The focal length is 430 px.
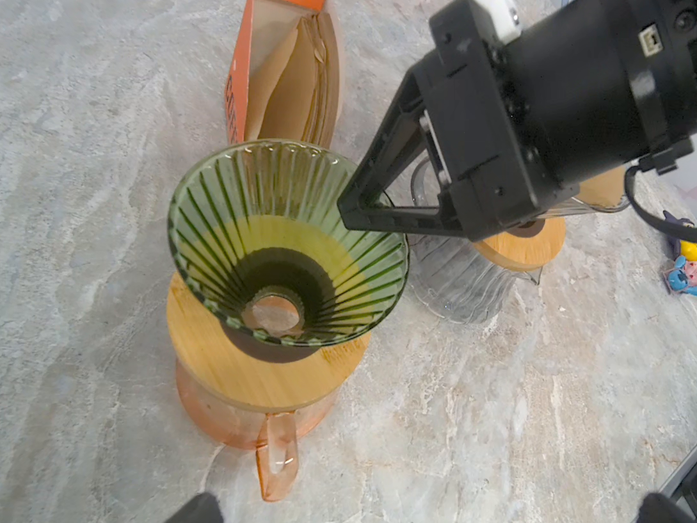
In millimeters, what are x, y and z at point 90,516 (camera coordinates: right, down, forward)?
(-134, 128, 262)

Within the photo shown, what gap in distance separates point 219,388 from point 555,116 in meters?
0.18

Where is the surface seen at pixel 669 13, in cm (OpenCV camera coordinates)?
(9.4, -6.9, 11.1)

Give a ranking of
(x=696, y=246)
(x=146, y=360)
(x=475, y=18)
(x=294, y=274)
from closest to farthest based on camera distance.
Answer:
(x=475, y=18), (x=294, y=274), (x=146, y=360), (x=696, y=246)

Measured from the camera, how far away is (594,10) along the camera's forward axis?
12.6 centimetres

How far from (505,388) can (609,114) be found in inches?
11.30

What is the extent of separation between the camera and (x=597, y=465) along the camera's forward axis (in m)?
0.35

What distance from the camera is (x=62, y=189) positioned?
1.116 ft

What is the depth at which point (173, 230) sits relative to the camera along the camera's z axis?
0.562ft

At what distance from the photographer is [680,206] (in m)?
0.59

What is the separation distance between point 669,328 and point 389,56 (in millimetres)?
462

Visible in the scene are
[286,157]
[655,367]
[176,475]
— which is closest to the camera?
[286,157]

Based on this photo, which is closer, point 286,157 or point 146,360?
point 286,157

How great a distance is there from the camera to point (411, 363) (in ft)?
1.15

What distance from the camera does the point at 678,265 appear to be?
0.49 meters

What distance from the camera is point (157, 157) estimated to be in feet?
1.22

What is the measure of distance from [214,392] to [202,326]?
30 millimetres

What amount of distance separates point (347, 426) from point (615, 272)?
376 mm

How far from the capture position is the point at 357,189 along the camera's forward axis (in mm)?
207

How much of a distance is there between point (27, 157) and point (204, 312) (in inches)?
8.28

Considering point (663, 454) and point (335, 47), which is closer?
point (335, 47)

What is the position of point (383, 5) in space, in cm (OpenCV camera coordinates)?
(5.0, -30.9, 56.1)

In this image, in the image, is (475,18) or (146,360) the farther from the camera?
(146,360)
